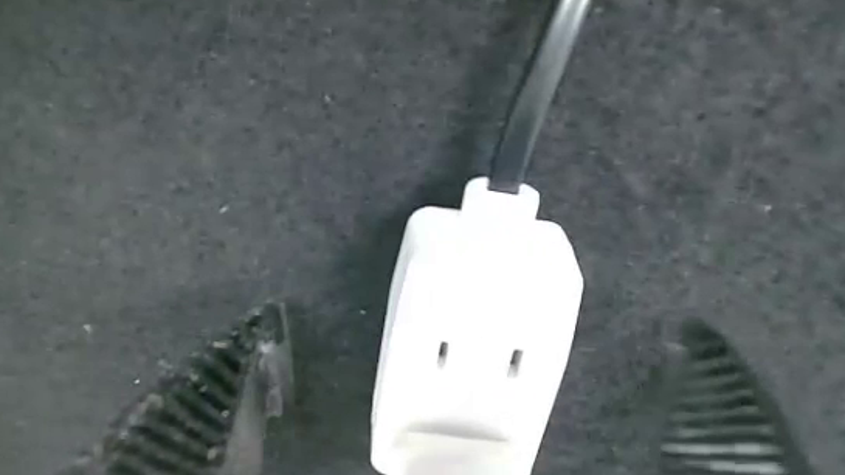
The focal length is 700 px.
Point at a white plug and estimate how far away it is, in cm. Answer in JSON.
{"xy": [489, 280], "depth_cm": 10.9}
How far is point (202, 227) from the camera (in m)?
0.128
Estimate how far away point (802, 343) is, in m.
0.140
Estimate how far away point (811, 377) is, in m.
0.144
